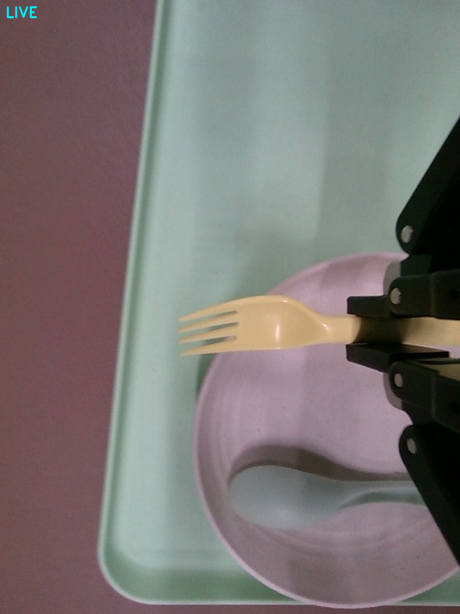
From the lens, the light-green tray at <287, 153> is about 20.5 cm away.
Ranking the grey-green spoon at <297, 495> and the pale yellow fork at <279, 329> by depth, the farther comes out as the grey-green spoon.
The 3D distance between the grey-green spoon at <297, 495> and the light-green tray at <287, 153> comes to 18.7 cm.
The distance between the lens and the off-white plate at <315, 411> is 21.1 cm.
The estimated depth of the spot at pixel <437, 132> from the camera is 21.4 cm.
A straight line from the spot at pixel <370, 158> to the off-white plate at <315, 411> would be 14.8 cm long.
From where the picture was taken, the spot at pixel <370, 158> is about 21.1 cm away.
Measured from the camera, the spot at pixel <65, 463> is 20.8 cm away.
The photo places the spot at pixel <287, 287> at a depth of 19.0 cm.
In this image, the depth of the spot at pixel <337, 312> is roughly 20.6 cm.
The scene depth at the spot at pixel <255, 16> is 19.6 cm.
